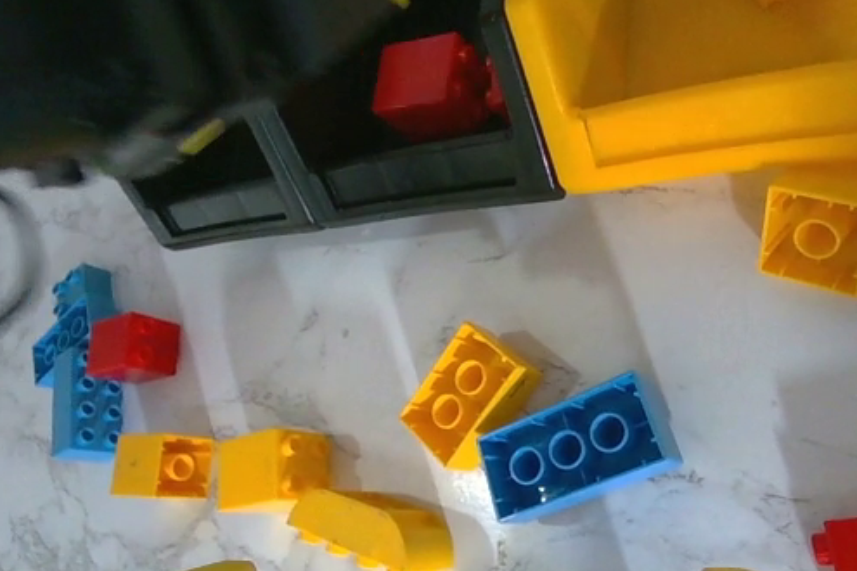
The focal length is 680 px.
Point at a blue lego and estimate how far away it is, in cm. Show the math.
Pixel: (579, 445)
Edges: (486, 478), (666, 416)
Apparent size = √((666 - 486)² + (478 - 416)²) = 190 px
True size ≈ 6.6 cm
Depth = focal length × true size / apparent size = 680 × 6.6 / 190 = 23.6 cm
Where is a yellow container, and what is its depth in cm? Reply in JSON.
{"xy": [734, 90], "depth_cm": 20.1}
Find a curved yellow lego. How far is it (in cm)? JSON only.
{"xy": [371, 532], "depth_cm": 25.3}
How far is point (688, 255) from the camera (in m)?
0.245
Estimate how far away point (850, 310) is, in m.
0.212
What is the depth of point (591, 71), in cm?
23.8
